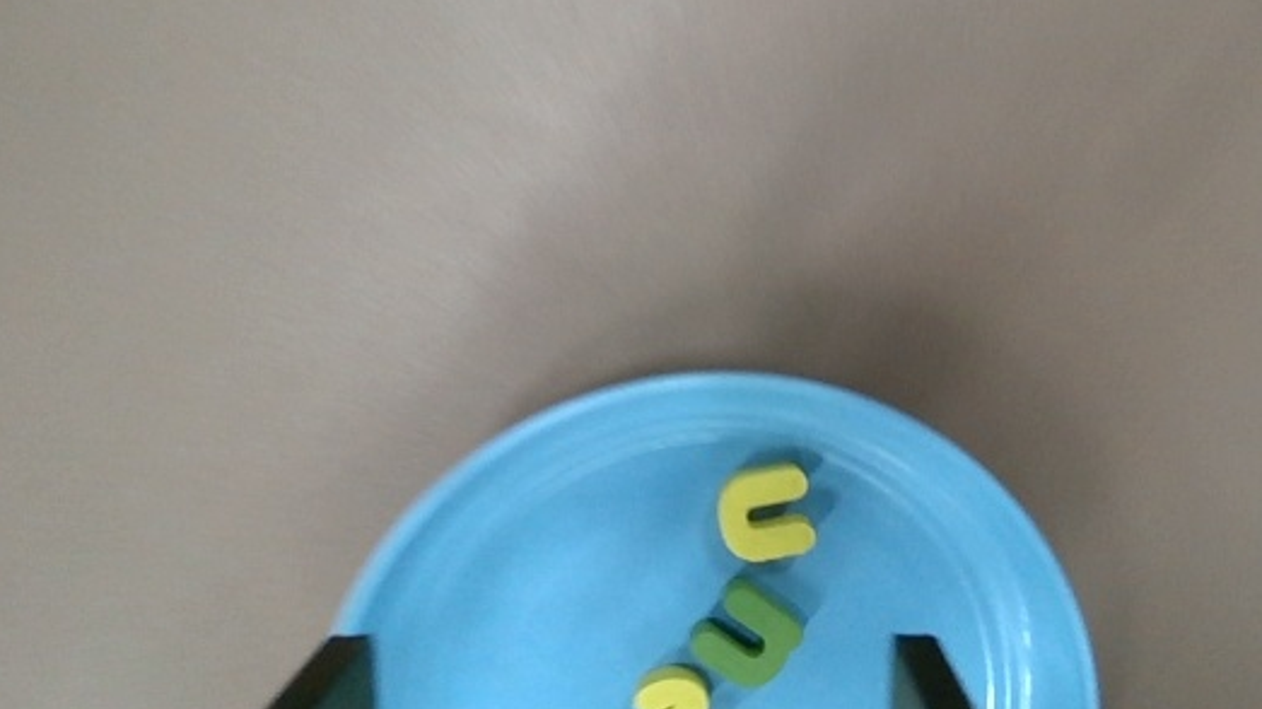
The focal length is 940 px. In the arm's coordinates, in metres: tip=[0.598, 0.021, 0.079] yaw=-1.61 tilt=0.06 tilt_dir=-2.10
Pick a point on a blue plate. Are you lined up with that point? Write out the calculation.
Blue plate: at (551, 575)
Spot straight below the gripper: (639, 513)
Gap right in the image ≈ -0.022 m
Gap up in the image ≈ -0.016 m
Image right, in the arm's axes = (cos(yaw), sin(yaw)) = (cos(-1.61), sin(-1.61)) = (-0.039, -0.999)
Image up, in the arm's axes = (-sin(yaw), cos(yaw)) = (0.999, -0.039)
Move = gap right × image right + gap up × image up = -0.022 × (-0.039, -0.999) + (-0.016) × (0.999, -0.039) = (-0.015, 0.023) m
Target = tip + move = (0.598, 0.021) + (-0.015, 0.023) = (0.583, 0.044) m
Length of the move = √((-0.015)² + 0.023²) = 0.027 m
Lined up (within 0.02 m)? 0.027 ≥ 0.02, so no
